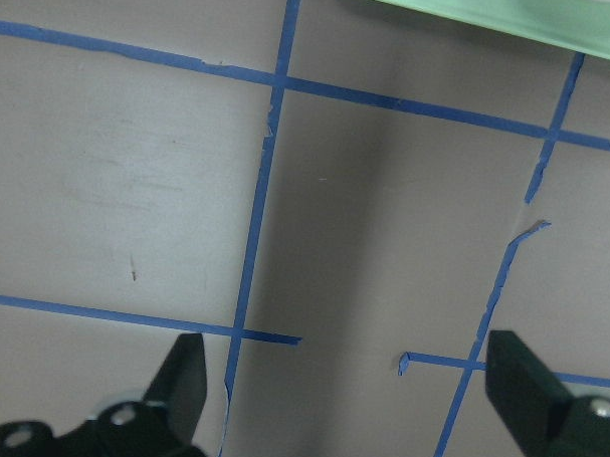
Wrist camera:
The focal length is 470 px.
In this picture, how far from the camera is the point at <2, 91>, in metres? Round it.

0.38 m.

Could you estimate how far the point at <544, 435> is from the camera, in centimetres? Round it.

10 cm.

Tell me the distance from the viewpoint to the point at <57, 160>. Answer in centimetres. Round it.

40 cm.

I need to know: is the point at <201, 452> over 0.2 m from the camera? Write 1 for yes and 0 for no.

0

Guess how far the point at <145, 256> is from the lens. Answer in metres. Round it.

0.43 m.

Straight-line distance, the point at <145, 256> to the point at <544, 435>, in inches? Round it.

15 in.

